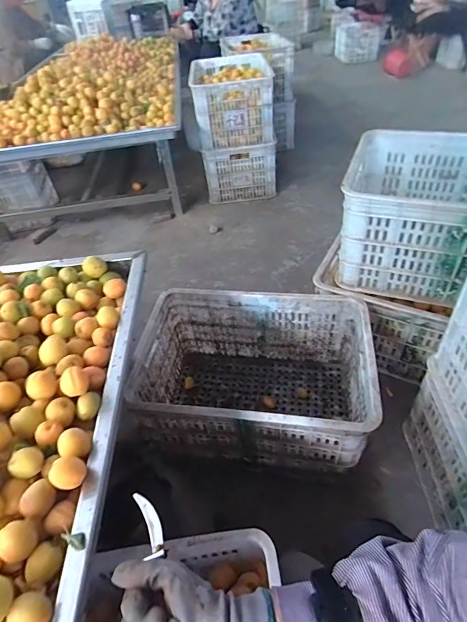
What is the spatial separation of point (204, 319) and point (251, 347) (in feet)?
0.558

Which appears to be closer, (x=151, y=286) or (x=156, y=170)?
(x=151, y=286)

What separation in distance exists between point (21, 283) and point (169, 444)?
0.502 meters

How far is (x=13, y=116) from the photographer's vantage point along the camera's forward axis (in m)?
1.512

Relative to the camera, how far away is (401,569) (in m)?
0.312

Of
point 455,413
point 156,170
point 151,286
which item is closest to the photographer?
point 455,413

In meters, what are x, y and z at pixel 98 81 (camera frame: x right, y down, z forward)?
(-0.610, -1.040, 1.640)

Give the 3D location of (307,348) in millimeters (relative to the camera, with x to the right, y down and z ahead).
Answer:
(214, 108, 1051)

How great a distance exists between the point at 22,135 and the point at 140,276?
3.659 ft

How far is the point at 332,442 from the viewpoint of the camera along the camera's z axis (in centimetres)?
75.4

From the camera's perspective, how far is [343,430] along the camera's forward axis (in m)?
0.692

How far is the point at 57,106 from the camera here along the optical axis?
1.486m

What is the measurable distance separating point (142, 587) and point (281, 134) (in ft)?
7.667

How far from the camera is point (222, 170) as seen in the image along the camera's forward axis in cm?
175.8

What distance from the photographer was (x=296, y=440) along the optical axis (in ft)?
2.558

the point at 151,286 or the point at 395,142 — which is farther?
the point at 151,286

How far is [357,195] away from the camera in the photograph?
0.765m

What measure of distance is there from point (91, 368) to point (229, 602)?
1.256 ft

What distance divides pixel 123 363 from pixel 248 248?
107.4cm

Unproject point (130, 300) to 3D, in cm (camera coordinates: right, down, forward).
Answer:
(-19.8, -2.2, 70.2)

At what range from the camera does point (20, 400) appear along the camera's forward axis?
55.0 cm

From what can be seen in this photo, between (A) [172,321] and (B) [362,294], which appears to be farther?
(A) [172,321]

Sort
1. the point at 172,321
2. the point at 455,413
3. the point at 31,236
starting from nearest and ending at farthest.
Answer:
1. the point at 455,413
2. the point at 172,321
3. the point at 31,236
